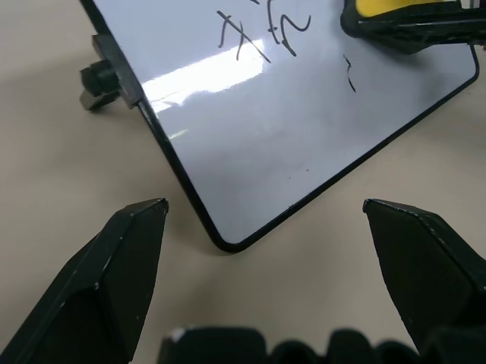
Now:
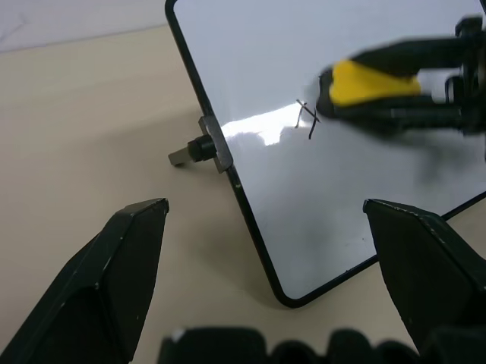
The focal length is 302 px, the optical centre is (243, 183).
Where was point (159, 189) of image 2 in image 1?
[73, 140]
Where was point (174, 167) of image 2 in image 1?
[88, 112]
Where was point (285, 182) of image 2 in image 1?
[213, 113]
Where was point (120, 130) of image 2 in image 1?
[16, 73]
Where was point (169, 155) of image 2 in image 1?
[80, 99]
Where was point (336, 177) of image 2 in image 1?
[272, 104]
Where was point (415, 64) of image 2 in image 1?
out of view
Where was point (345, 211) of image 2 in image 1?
[284, 142]
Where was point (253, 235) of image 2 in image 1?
[180, 179]
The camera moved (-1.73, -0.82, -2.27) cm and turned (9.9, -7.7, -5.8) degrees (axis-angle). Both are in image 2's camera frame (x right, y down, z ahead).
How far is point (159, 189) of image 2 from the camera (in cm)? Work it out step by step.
In image 1: (73, 140)
Lens distortion: small
With the camera's turn undone = (73, 140) rotated by (-9.9, 7.7, 5.8) degrees = (127, 180)
Shift in x = 127 − 159 = -32 px
Pixels from centre = 127 − 243 = -116 px
Depth = (focal length × move right − pixels from centre × move ahead) ÷ shift = (302 × (-1.73) − (-116) × (-2.27)) ÷ (-32) = (-522.46 − 263.32) ÷ (-32) = -785.78 ÷ (-32) = 24.6 cm
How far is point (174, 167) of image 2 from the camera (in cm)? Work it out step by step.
In image 1: (88, 112)
Lens distortion: small
With the camera's turn undone = (88, 112) rotated by (-9.9, 7.7, 5.8) degrees = (144, 156)
Shift in x = 144 − 174 = -30 px
Pixels from centre = 144 − 243 = -99 px
Depth = (focal length × move right − pixels from centre × move ahead) ÷ shift = (302 × (-1.73) − (-99) × (-2.27)) ÷ (-30) = (-522.46 − 224.73) ÷ (-30) = -747.19 ÷ (-30) = 24.9 cm
